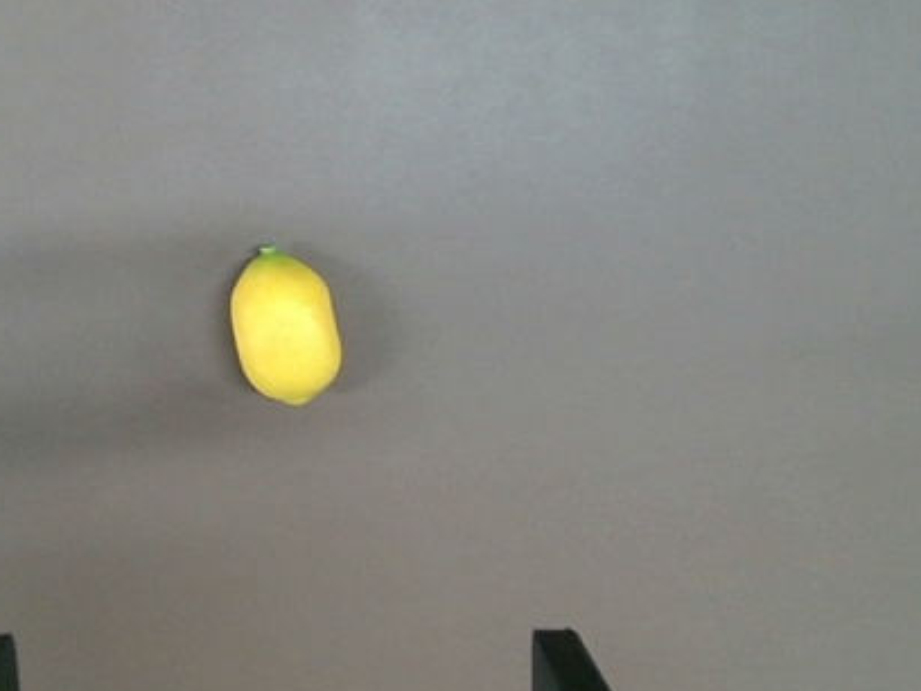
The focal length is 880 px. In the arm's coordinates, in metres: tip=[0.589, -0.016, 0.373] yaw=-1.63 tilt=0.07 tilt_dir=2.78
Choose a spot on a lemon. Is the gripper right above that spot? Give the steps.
Lemon: pixel (281, 312)
Going straight down, the gripper lands at: (322, 323)
Error right in the picture: about -0.023 m
Error up in the picture: about 0.007 m
Picture right, in the arm's axes = (cos(yaw), sin(yaw)) = (cos(-1.63), sin(-1.63)) = (-0.059, -0.998)
Picture up, in the arm's axes = (-sin(yaw), cos(yaw)) = (0.998, -0.059)
Move = error right * picture right + error up * picture up = -0.023 * (-0.059, -0.998) + 0.007 * (0.998, -0.059) = (0.008, 0.023) m
Target = tip + move = (0.589, -0.016) + (0.008, 0.023) = (0.597, 0.007) m
Length of the move = sqrt(0.008^2 + 0.023^2) = 0.024 m
Lined up (within 0.02 m)? 0.024 >= 0.02, so no
